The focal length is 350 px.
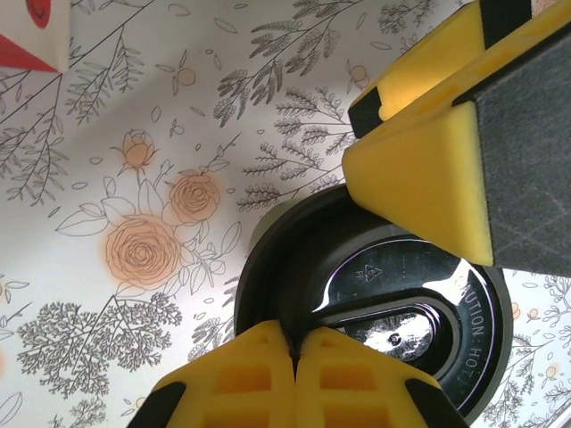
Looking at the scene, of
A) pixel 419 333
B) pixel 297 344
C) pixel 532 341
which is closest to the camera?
pixel 297 344

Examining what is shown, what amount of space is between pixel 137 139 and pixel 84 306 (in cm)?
9.6

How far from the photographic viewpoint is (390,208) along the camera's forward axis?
8.5 centimetres

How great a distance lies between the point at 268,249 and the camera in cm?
9.3

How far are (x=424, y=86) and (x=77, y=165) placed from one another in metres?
0.172

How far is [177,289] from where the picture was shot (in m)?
0.200

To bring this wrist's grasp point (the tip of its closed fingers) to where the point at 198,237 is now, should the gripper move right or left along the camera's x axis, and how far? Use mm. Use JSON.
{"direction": "left", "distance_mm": 53}

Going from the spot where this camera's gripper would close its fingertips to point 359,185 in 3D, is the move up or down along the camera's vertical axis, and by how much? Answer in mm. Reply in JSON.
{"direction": "up", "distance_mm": 42}

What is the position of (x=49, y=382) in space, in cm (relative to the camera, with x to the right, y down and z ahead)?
(-13.3, 9.3, 19.1)

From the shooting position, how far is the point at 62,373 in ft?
0.629

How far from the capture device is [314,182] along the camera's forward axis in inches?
8.24

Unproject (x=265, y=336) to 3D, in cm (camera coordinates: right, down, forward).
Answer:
(-0.5, 2.9, 8.2)

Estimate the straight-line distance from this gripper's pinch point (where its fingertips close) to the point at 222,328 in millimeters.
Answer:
127

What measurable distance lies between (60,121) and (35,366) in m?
0.133

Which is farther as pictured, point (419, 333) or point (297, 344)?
point (419, 333)

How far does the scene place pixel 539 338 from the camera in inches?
10.38

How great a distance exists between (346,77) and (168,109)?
10.4 cm

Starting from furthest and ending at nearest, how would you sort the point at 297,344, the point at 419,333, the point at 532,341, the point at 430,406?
1. the point at 532,341
2. the point at 419,333
3. the point at 297,344
4. the point at 430,406

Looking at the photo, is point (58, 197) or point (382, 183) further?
point (58, 197)

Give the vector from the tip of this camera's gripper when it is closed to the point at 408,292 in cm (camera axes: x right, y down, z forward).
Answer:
(3.1, -1.3, 0.1)

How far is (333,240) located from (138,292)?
0.488ft

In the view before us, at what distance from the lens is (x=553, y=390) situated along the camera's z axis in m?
0.274

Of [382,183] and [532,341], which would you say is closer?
[382,183]

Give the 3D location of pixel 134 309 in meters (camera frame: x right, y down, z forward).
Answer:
(-0.087, 0.054, 0.196)

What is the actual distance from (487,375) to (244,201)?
0.141 m

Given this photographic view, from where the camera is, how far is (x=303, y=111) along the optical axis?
0.664ft

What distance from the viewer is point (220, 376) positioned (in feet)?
0.224
